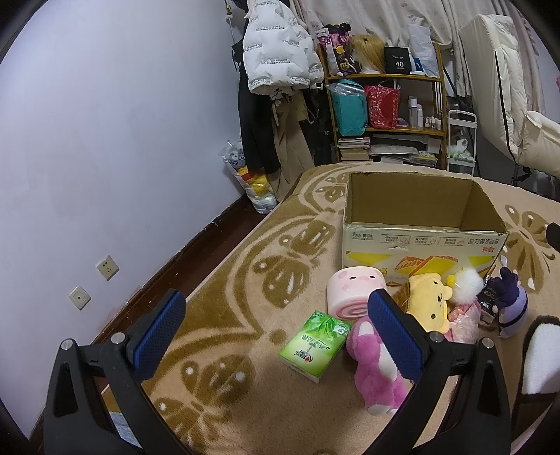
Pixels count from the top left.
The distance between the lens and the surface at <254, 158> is 1.127 meters.
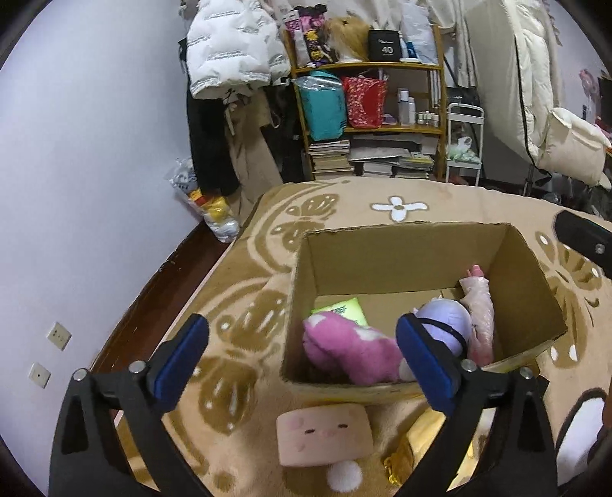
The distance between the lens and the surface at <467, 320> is 0.188 meters.
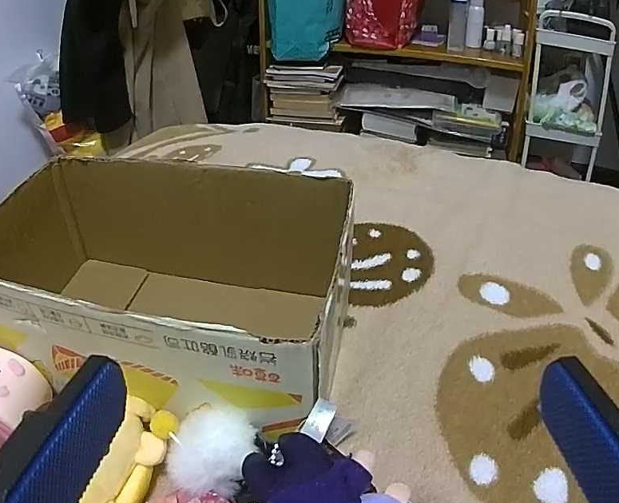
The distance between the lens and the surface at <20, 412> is 0.253 meters.
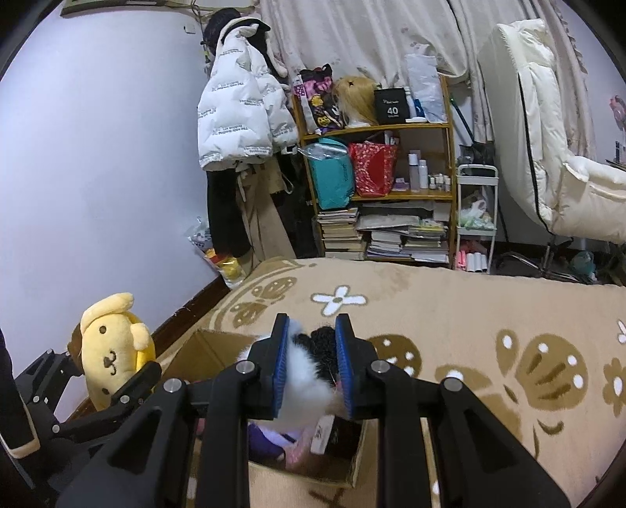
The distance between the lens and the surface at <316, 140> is 1.016 meters.
